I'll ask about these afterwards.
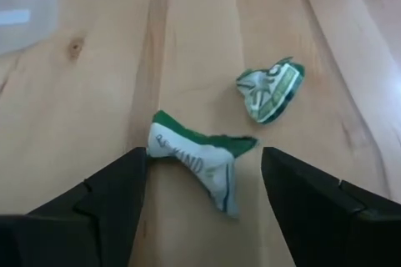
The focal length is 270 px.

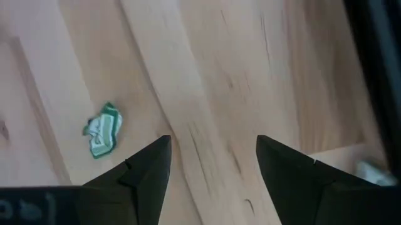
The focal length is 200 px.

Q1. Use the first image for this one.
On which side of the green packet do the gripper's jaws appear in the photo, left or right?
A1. Left

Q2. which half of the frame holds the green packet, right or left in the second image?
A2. Left

